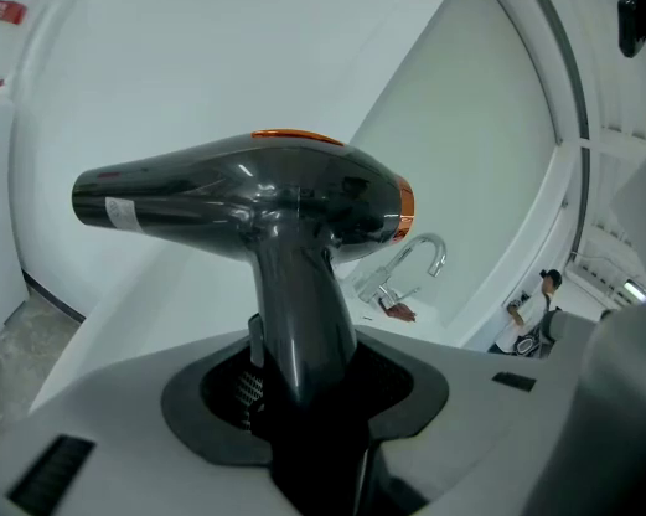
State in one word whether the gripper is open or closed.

Closed

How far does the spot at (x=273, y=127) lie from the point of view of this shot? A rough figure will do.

about 12 in

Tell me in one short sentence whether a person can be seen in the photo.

Yes, a person is visible at the right side.

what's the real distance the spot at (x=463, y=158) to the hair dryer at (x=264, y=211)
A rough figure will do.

about 36 in

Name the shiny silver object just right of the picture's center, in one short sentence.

It is a chrome faucet.

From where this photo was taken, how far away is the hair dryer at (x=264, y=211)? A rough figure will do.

about 4 in

